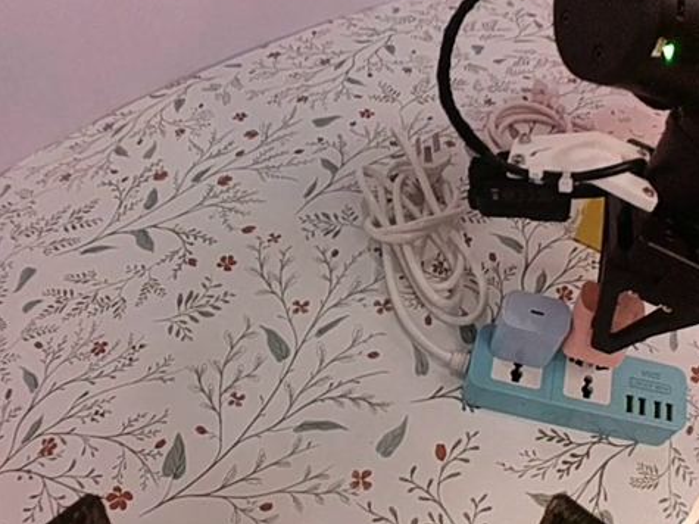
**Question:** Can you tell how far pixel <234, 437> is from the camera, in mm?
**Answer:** 318 mm

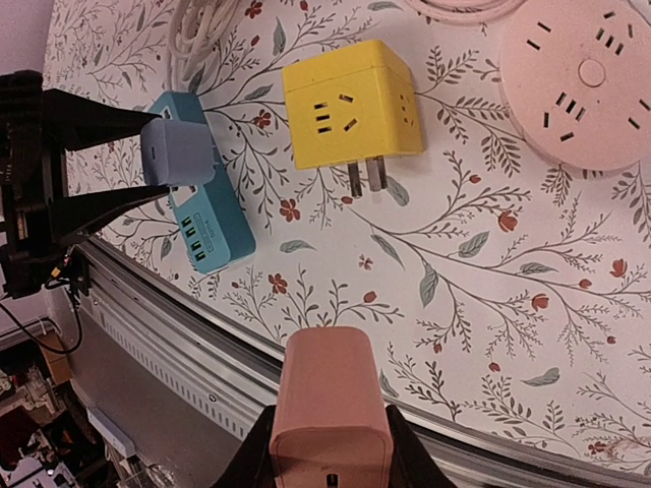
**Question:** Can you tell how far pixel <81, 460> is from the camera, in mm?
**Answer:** 2613 mm

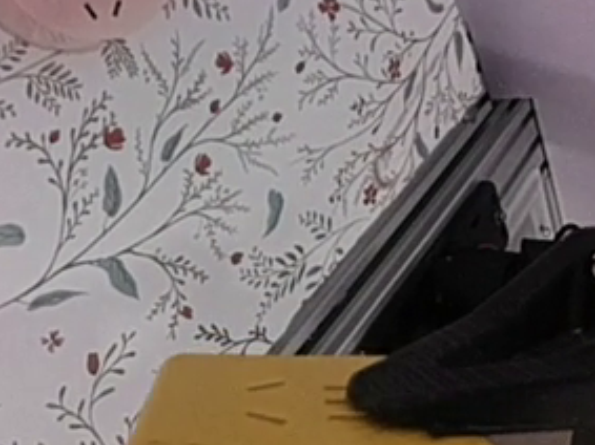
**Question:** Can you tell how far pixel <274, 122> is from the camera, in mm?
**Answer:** 413 mm

